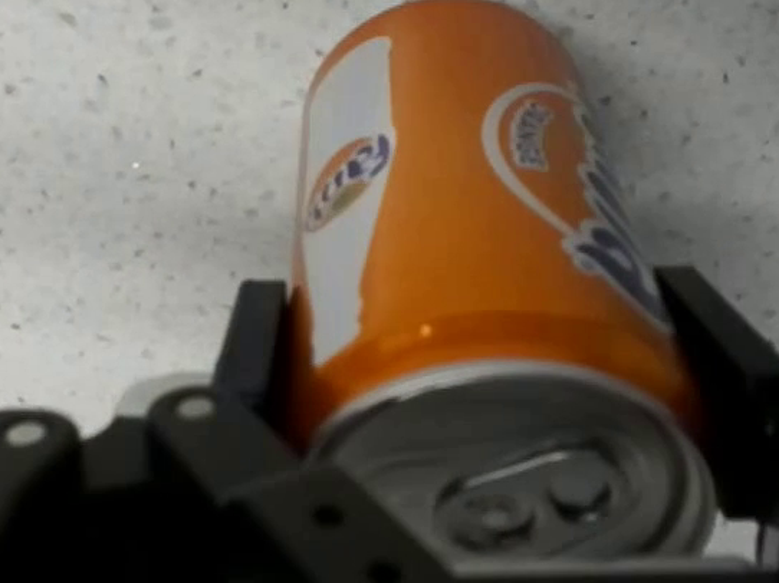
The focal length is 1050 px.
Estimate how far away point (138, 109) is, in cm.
22.7
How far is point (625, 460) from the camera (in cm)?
13.5
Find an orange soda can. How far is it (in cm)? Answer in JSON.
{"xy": [489, 382], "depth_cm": 12.9}
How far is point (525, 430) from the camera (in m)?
0.135
